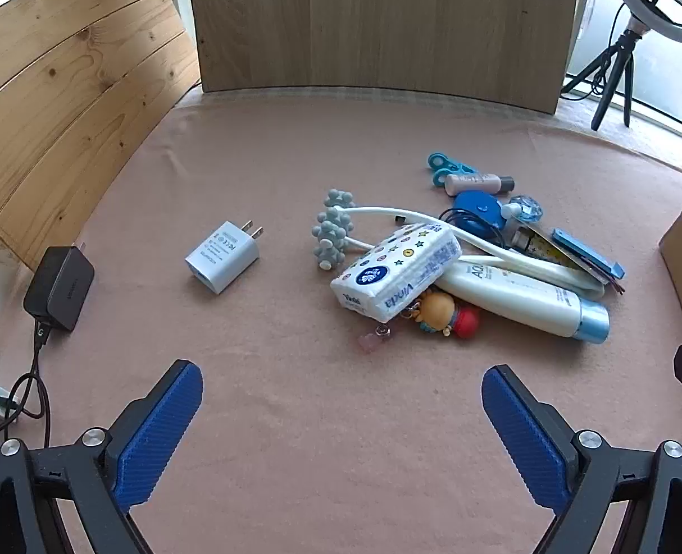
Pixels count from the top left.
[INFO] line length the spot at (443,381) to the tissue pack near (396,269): 3.2 inches
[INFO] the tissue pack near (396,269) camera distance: 7.9 inches
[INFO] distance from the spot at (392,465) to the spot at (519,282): 5.7 inches
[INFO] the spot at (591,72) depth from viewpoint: 15.5 inches
